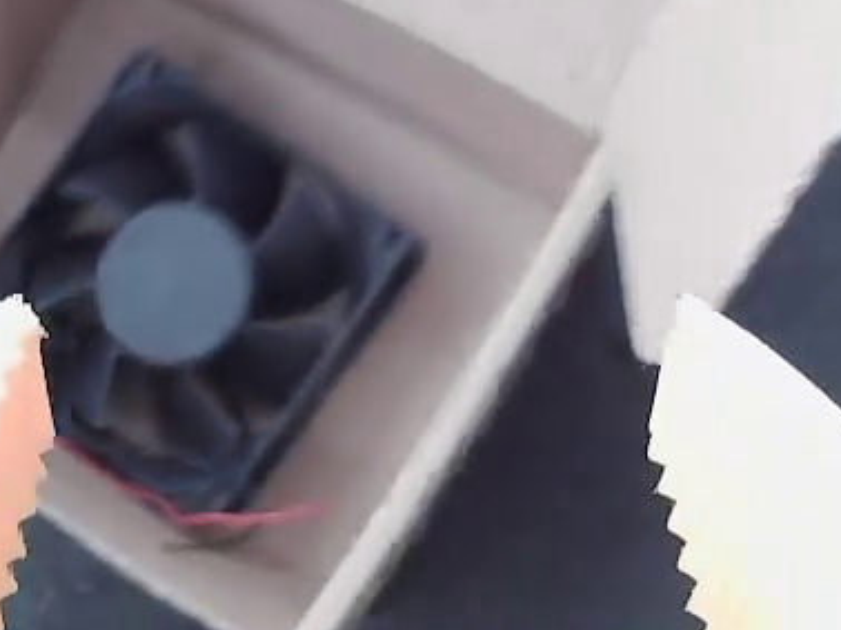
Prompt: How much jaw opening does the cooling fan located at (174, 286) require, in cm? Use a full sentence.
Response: In reality, the cooling fan located at (174, 286) is 9.1 cm wide.

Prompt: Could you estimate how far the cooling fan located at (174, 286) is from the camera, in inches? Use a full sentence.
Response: The range from the camera to the cooling fan located at (174, 286) is 12.1 in.

